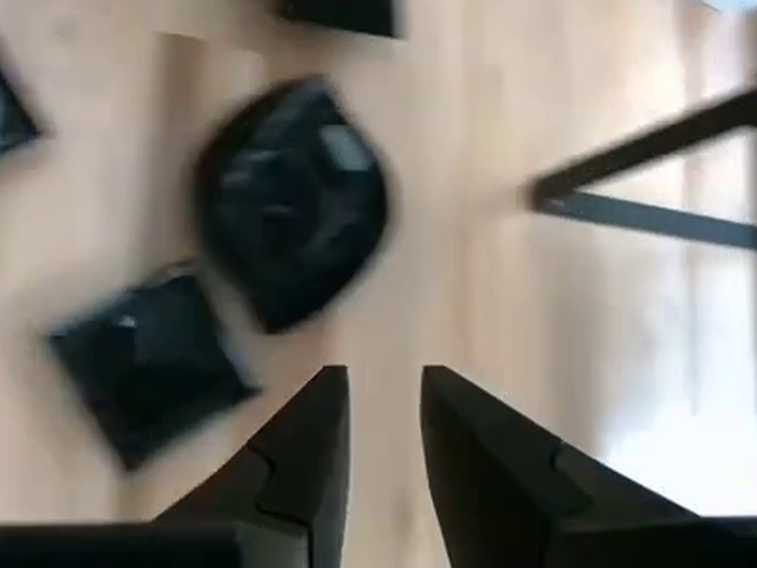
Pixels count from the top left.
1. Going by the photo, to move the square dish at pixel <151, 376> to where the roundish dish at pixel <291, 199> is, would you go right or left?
right
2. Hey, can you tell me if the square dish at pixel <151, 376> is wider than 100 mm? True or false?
false
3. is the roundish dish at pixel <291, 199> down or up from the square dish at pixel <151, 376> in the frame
up
